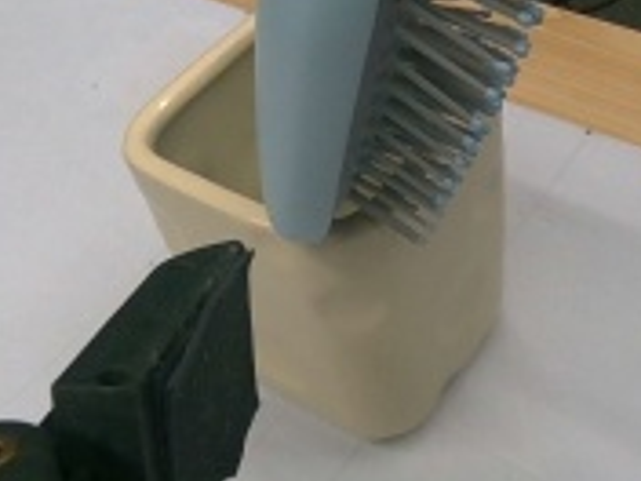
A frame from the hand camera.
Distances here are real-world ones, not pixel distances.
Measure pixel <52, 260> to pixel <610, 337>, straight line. 22.6 cm
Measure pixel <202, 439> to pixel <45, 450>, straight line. 1.7 cm
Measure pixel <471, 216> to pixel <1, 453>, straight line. 15.9 cm
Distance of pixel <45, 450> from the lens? 7.0 cm
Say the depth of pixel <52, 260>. 34.3 cm
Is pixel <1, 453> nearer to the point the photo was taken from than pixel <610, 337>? yes
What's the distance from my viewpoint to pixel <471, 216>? 21.2 cm
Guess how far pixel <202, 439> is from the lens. 8.3 cm
